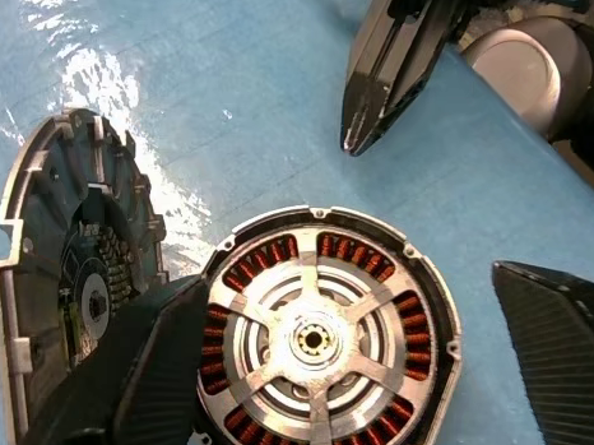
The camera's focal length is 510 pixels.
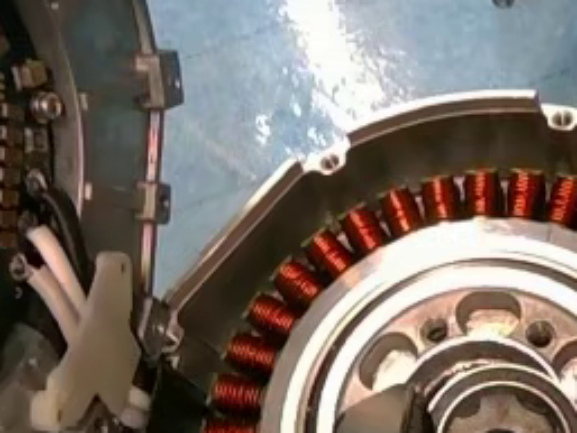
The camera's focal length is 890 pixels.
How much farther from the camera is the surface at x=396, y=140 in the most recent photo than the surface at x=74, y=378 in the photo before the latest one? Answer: 2.3 inches.
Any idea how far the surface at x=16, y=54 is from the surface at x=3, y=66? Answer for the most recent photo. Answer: 0.1 inches.
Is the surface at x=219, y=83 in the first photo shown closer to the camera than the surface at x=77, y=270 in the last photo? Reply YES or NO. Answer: NO.
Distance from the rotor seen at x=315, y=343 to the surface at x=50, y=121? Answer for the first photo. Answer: 3.6 inches.
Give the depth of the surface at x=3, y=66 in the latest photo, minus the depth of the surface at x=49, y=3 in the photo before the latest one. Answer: -6.1 inches.
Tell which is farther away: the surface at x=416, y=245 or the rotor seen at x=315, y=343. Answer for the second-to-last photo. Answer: The surface at x=416, y=245.
